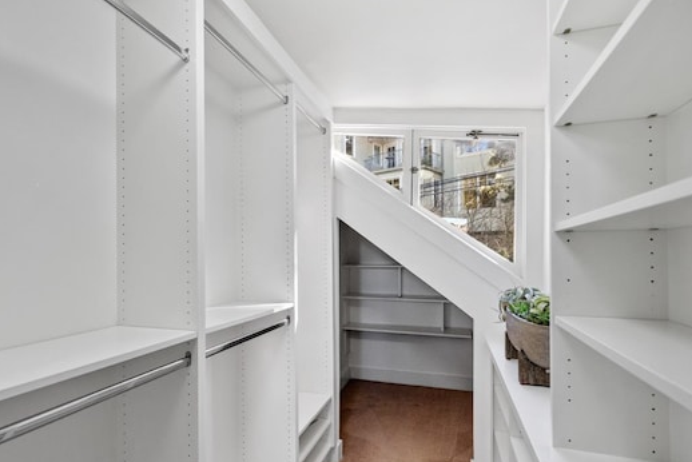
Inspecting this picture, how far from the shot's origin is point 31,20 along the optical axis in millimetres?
1084

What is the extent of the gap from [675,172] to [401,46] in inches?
51.5

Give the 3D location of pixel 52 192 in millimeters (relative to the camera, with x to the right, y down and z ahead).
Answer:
(-832, -108, 1129)

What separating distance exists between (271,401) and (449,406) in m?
2.22

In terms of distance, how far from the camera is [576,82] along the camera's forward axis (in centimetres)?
130

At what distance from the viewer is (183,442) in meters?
1.25

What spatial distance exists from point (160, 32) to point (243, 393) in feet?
5.56

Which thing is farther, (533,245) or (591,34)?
(533,245)

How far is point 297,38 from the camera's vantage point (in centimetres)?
196

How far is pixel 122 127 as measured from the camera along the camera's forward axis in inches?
53.3

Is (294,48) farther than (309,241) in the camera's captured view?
No

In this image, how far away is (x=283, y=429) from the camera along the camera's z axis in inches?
80.6

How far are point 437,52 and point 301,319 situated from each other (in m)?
1.81

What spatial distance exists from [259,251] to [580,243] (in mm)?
1451

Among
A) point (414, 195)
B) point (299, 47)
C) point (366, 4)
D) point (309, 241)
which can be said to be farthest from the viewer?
point (414, 195)

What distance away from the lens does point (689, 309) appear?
110cm

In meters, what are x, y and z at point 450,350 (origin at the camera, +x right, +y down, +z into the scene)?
(1.05, 1.22, 4.25)

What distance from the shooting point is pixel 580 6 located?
1180 mm

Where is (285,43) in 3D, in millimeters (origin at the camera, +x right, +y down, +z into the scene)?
(-295, -890, 2012)

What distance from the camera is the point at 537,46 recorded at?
2.10 metres

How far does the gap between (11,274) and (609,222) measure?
4.89 feet

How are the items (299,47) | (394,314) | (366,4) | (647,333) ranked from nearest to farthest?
1. (647,333)
2. (366,4)
3. (299,47)
4. (394,314)

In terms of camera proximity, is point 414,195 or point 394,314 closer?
point 414,195
